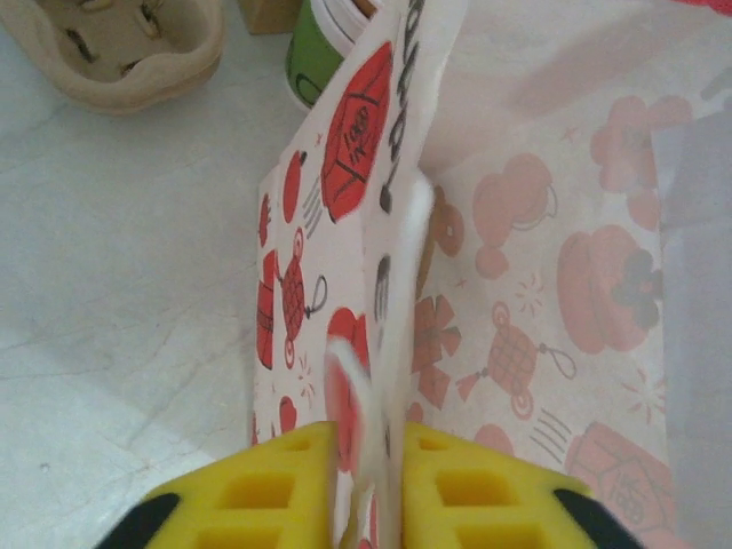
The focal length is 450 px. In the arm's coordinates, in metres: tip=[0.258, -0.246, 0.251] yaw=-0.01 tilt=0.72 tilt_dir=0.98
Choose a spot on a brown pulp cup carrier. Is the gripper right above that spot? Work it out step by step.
Brown pulp cup carrier: at (120, 56)
Going straight down, the gripper lands at: (209, 371)
Offset right in the image ~ -0.063 m
Offset up in the image ~ 0.195 m
Image right, in the arm's axes = (cos(yaw), sin(yaw)) = (cos(-0.01), sin(-0.01)) = (1.000, -0.010)
Image up, in the arm's axes = (-sin(yaw), cos(yaw)) = (0.010, 1.000)
Move = offset right * image right + offset up * image up = -0.063 * (1.000, -0.010) + 0.195 * (0.010, 1.000) = (-0.061, 0.196) m
Goal = tip + move = (0.258, -0.246) + (-0.061, 0.196) = (0.197, -0.050) m
Length of the move = sqrt((-0.061)**2 + 0.196**2) = 0.205 m
Lined up (within 0.02 m)? 0.205 >= 0.02, so no
